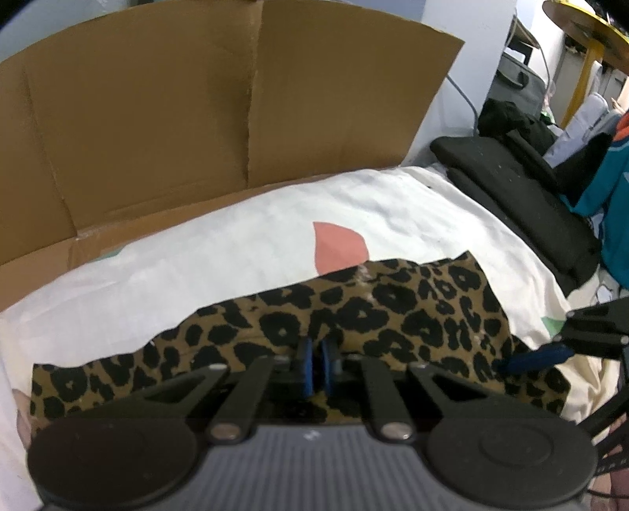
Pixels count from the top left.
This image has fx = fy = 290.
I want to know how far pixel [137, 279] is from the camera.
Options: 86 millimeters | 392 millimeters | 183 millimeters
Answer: 183 millimeters
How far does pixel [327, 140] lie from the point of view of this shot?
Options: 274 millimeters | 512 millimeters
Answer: 274 millimeters
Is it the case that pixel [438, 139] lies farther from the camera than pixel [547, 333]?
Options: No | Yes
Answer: Yes
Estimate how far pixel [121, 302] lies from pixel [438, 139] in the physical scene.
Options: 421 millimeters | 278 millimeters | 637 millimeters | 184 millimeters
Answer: 421 millimeters
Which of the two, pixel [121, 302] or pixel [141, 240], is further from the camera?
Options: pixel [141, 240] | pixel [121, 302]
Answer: pixel [141, 240]
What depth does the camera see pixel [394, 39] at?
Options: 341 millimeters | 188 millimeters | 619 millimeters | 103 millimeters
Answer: 188 millimeters
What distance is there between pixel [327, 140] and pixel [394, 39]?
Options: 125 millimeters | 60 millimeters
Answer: 125 millimeters
